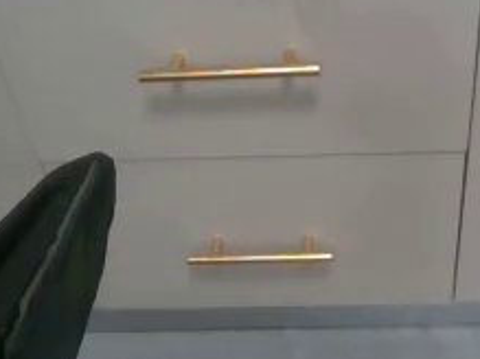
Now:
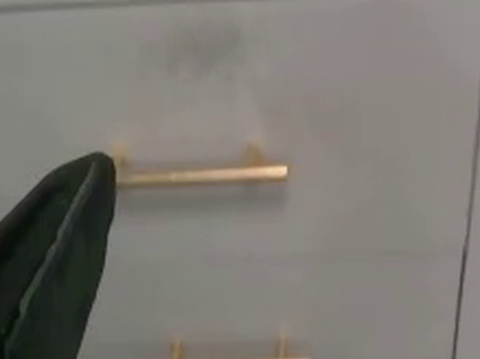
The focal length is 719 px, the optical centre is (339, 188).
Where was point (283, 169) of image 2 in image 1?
[316, 68]
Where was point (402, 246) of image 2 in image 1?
[412, 149]
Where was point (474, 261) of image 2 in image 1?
[475, 168]
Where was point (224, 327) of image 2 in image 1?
[258, 225]
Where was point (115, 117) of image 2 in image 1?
[177, 22]
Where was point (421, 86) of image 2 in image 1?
[430, 0]
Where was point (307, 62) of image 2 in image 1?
out of view
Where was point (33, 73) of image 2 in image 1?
out of view
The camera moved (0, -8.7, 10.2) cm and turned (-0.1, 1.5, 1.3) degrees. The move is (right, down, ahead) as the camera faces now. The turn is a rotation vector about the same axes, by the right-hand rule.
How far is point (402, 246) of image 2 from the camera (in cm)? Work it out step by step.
Match in image 1: (412, 149)
Lens distortion: small
Corrected for the turn = (412, 149) rotated by (0.1, -1.5, -1.3) degrees = (392, 146)
Parallax in y = 146 - 246 = -100 px
Pixels from centre = 146 - 188 = -42 px
Depth = (focal length * move down - pixels from centre * move ahead) / parallax = (719 * (-8.7) - (-42) * 10.2) / (-100) = (-6255.3 - (-428.4)) / (-100) = -5826.9 / (-100) = 58.3 cm
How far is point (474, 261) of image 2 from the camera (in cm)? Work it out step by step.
Match in image 1: (475, 168)
Lens distortion: small
Corrected for the turn = (475, 168) rotated by (0.1, -1.5, -1.3) degrees = (455, 164)
Parallax in y = 164 - 261 = -97 px
Pixels from centre = 164 - 188 = -24 px
Depth = (focal length * move down - pixels from centre * move ahead) / parallax = (719 * (-8.7) - (-24) * 10.2) / (-97) = (-6255.3 - (-244.8)) / (-97) = -6010.5 / (-97) = 62.0 cm
